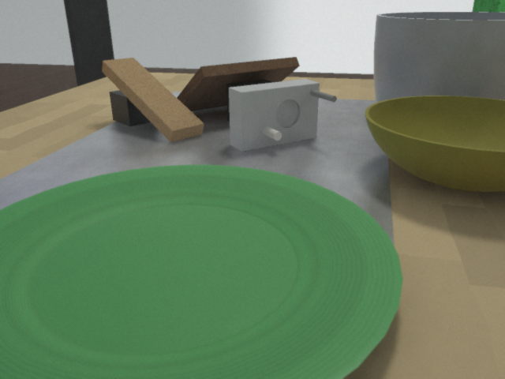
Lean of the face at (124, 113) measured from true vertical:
0°
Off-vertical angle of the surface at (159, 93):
68°
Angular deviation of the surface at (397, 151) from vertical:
30°
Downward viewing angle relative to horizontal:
24°
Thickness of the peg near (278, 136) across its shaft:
9 mm
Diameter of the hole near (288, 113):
30 mm
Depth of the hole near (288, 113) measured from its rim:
4 mm
